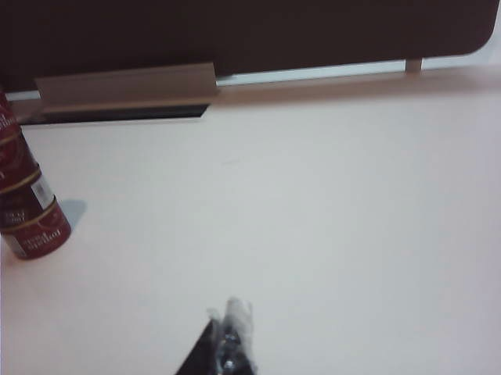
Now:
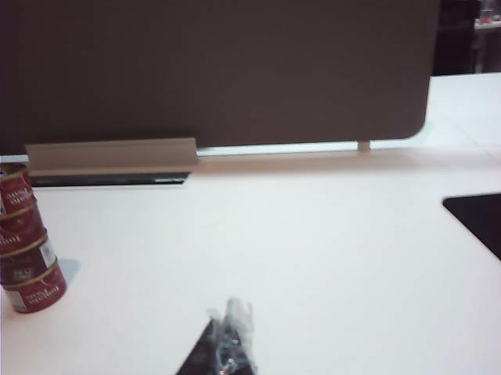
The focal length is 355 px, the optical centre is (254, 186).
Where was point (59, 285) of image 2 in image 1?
[59, 229]
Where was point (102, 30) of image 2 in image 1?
out of view
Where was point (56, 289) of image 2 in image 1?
[57, 233]
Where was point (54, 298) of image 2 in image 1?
[56, 243]
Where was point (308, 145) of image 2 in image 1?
[345, 69]
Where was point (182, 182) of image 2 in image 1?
[199, 115]
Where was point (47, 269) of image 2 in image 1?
[43, 210]
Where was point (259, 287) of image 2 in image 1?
[286, 231]
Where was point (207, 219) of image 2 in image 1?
[227, 155]
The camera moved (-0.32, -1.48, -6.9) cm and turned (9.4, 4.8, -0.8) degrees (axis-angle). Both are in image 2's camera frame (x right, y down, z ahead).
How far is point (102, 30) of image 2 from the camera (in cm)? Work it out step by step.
In image 1: out of view, so can't triangulate
Estimated depth ≈ 64.5 cm
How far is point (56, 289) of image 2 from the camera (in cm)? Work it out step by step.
In image 1: (57, 233)
Lens distortion: small
Corrected for the turn = (57, 233) rotated by (-9.4, -4.8, 0.8) degrees = (7, 295)
Disparity in x = 7 - 56 = -49 px
Pixels from centre = 7 - 254 = -247 px
Depth = (focal length * move right - pixels from centre * move ahead) / disparity = (355 * (-0.32) - (-247) * (-6.9)) / (-49) = (-113.6 - 1704.3) / (-49) = -1817.9 / (-49) = 37.1 cm
